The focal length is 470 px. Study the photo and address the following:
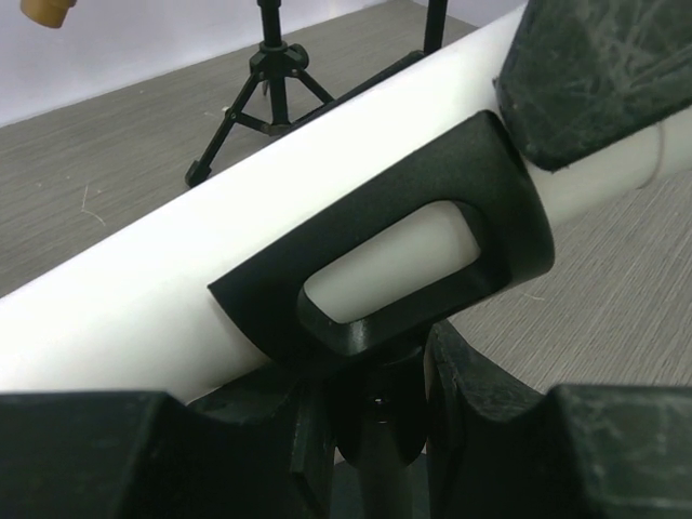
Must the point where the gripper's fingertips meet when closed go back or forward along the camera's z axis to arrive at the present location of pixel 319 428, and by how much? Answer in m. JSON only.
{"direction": "back", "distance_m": 0.062}

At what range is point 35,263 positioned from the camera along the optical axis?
1.122 feet

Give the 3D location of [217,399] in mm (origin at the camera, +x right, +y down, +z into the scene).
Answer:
(-21, 23, 78)

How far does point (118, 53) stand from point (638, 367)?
0.576 m

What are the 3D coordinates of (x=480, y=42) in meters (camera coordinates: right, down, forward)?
(0.020, -0.032, 0.067)

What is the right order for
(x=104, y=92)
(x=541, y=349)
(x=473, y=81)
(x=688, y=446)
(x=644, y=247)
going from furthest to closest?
(x=104, y=92) > (x=644, y=247) > (x=541, y=349) > (x=473, y=81) > (x=688, y=446)

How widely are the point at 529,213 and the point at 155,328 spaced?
0.186ft

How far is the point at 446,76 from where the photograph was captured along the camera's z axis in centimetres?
6.6

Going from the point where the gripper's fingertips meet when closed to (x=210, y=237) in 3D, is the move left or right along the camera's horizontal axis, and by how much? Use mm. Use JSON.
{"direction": "left", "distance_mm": 31}

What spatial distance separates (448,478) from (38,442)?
2.32 inches

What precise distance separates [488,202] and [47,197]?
16.38 inches

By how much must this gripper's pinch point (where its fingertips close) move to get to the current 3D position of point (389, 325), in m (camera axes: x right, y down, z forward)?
(-0.004, -0.008, -0.074)

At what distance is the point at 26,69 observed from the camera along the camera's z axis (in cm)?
48.0

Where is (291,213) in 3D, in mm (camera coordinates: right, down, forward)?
(-7, -6, 67)

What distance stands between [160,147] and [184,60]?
0.197m

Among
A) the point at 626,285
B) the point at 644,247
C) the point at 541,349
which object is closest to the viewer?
the point at 541,349

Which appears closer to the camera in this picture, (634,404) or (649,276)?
(634,404)

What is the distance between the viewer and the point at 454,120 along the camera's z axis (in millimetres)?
63

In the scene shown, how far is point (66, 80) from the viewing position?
50.6cm

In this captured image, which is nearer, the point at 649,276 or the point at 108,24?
the point at 649,276

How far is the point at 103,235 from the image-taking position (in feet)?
1.184

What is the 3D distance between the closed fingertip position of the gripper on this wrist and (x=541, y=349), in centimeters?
18.7

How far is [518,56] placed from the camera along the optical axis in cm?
5.4

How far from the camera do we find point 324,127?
0.070 metres

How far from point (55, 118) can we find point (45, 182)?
10.0 centimetres

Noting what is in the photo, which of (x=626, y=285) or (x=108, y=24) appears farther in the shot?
(x=108, y=24)

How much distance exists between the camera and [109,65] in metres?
0.527
